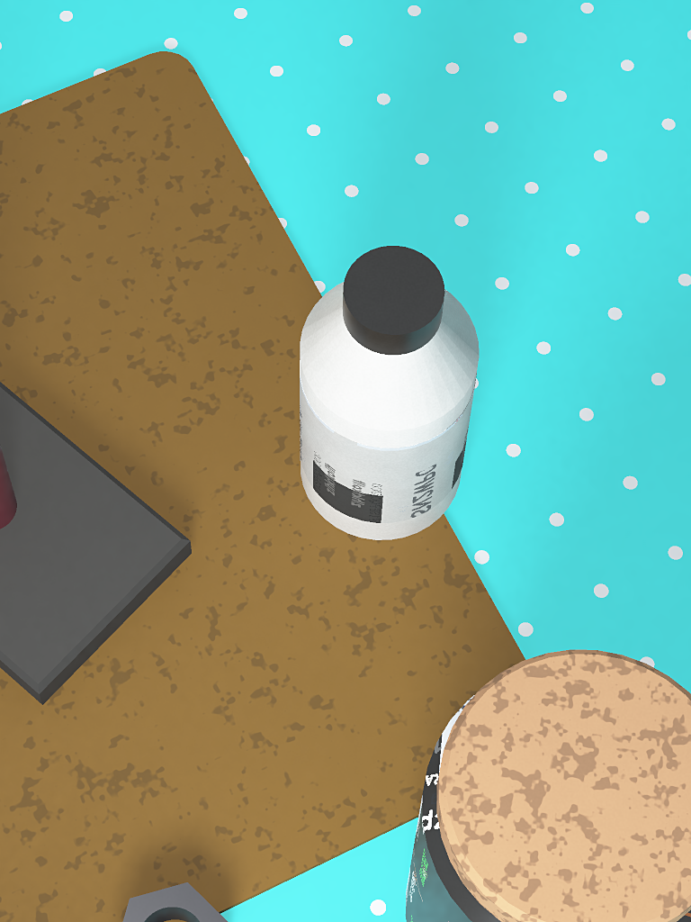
Distance from camera: which is greater, the bottle at (386, 396) or point (265, 420)?
=> Point (265, 420)
Say the depth of point (422, 580).
=> About 0.763 m
What's the as-the-crow-flies distance from point (623, 897) to the bottle at (386, 396)?
=> About 0.176 m
Which is farther from the spot the photo was taken from, point (555, 728) or point (414, 152)?
=> Point (414, 152)
What's the z-distance of point (434, 915) from the camera?
=> About 0.638 m
Quick one: depth of point (623, 897)?
=> About 0.581 m
Work out how far point (665, 894) is from the camera's viewpoint.
=> About 0.582 m
